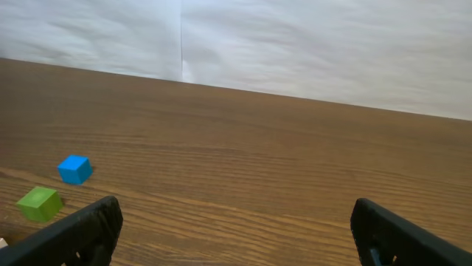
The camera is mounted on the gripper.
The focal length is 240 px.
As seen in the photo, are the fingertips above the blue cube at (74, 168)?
No
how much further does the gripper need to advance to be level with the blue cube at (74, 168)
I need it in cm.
17.7cm
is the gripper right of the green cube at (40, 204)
Yes
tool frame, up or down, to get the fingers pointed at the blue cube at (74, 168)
Down
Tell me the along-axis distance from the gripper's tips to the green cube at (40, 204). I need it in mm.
114mm
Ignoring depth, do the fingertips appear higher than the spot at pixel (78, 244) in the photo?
Yes
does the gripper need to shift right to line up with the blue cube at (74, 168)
No
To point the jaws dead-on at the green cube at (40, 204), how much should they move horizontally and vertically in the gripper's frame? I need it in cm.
Left by 21.2cm, then down by 11.3cm
